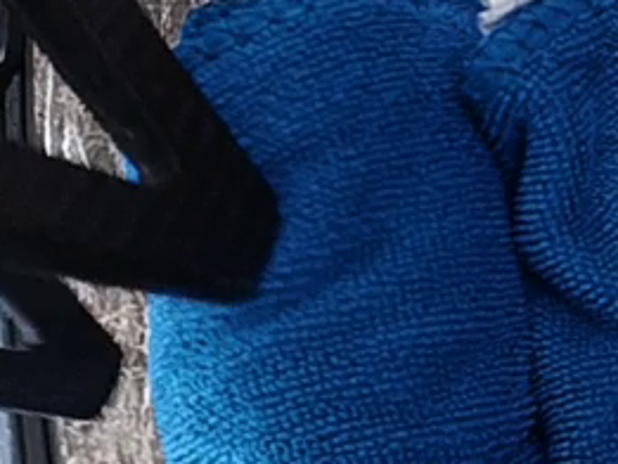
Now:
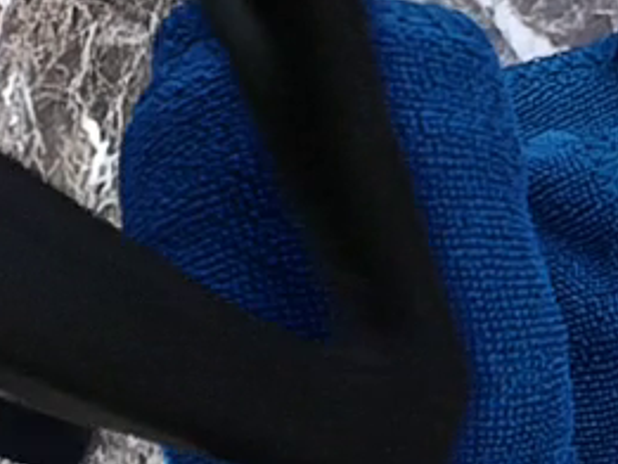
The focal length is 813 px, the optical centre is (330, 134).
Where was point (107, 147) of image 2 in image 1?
hidden
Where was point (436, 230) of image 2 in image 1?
moved
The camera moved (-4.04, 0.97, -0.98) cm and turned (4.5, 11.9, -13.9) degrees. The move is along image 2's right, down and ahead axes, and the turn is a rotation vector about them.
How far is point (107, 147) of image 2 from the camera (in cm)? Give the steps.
Same point in image 1: hidden, so can't triangulate
Depth by eye ≈ 22.0 cm
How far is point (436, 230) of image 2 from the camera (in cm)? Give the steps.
Same point in image 1: it moved, so can't triangulate
Depth by eye ≈ 9.1 cm
